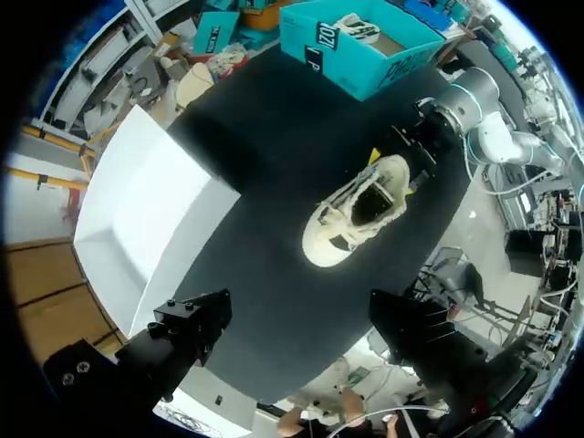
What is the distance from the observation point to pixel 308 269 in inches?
14.40

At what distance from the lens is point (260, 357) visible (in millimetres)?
360

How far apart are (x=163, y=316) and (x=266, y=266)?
30.0 centimetres

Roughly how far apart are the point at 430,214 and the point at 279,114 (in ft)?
1.337

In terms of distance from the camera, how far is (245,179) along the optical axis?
1.190 ft

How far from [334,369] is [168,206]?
140.1 centimetres

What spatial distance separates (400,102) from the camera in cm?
37.7

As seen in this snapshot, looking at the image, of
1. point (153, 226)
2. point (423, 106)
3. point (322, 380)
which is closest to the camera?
point (423, 106)

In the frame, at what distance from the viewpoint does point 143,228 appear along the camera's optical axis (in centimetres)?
35.1

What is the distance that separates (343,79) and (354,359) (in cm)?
152.6

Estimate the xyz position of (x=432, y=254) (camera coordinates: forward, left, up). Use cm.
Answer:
(102.9, -83.9, -17.4)

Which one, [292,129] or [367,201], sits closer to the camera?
[367,201]

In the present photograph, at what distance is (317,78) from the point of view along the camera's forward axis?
1.212 ft

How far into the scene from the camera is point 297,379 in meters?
0.362

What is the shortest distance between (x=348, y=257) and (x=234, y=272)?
22.6 centimetres

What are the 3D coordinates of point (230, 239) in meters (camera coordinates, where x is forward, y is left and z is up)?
(0.361, 0.142, -0.024)

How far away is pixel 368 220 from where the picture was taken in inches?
12.32

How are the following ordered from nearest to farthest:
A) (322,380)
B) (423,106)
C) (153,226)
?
(423,106) < (153,226) < (322,380)

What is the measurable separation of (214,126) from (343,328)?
530 mm

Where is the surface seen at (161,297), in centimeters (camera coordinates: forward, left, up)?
(29.8, 28.7, -14.5)

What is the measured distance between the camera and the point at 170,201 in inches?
13.95

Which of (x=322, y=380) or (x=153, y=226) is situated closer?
(x=153, y=226)

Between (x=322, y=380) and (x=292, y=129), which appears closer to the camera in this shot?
(x=292, y=129)
